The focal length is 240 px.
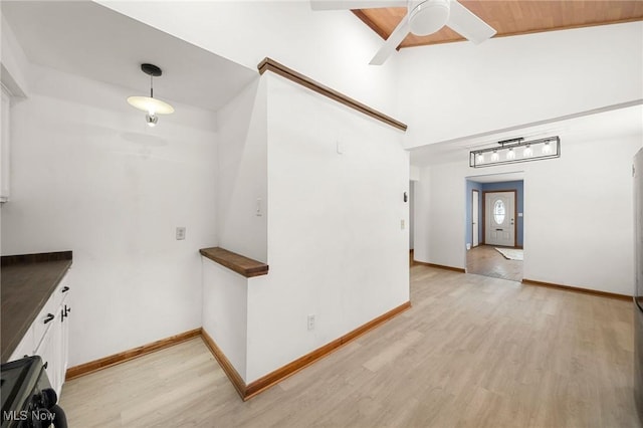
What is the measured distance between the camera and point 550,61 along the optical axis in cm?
227

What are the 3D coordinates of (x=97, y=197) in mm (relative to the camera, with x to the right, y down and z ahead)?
(-1921, -142, 2068)

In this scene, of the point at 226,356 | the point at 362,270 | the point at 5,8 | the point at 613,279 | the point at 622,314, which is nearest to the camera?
the point at 5,8

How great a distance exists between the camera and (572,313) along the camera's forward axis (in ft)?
10.6

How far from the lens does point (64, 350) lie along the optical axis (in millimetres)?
1759

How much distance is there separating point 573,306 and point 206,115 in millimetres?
5534

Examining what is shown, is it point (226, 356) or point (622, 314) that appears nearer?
point (226, 356)

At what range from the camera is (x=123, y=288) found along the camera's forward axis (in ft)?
7.21

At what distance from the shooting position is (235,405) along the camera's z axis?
67.5 inches

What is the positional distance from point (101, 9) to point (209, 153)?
1.40m

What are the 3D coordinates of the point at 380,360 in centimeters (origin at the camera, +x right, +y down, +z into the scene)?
(54, 135, 223)

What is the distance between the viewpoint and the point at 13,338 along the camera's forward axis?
823 millimetres

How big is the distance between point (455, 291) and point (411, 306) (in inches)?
47.2

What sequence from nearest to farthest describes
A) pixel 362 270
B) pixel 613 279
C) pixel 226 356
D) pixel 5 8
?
pixel 5 8, pixel 226 356, pixel 362 270, pixel 613 279

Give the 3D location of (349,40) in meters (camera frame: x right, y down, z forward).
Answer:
(0.30, -1.88, 2.62)

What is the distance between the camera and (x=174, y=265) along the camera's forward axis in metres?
2.47

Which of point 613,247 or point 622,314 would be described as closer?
point 622,314

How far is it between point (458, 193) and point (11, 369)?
6277mm

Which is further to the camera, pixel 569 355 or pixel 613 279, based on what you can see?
pixel 613 279

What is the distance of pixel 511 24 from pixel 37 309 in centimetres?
409

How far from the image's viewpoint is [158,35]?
1540 mm

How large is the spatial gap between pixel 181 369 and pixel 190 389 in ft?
0.98

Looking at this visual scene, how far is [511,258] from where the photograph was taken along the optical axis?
22.0 feet
